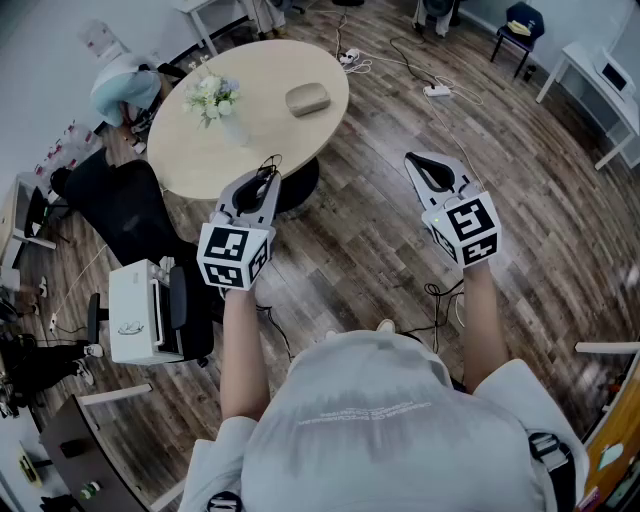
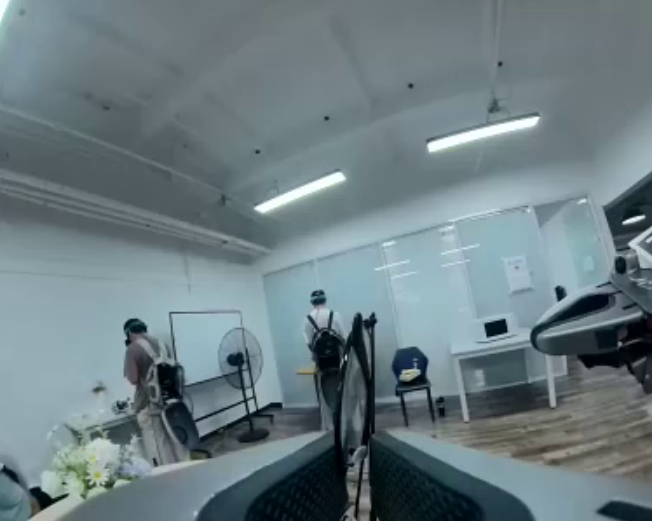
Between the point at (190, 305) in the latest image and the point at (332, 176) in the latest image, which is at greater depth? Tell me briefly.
The point at (190, 305) in the latest image is the more distant one.
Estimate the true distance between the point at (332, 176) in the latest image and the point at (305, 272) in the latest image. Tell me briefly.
Just about 177 centimeters.
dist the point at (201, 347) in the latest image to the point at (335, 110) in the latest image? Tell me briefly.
That's roughly 328 centimeters.
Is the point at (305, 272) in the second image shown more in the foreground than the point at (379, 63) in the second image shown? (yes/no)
No.
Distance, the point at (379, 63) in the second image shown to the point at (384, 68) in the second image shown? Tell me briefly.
About 9 centimeters.
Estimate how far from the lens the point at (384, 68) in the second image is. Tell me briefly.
Estimated at 248 centimeters.
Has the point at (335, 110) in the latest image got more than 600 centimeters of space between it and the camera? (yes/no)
No.
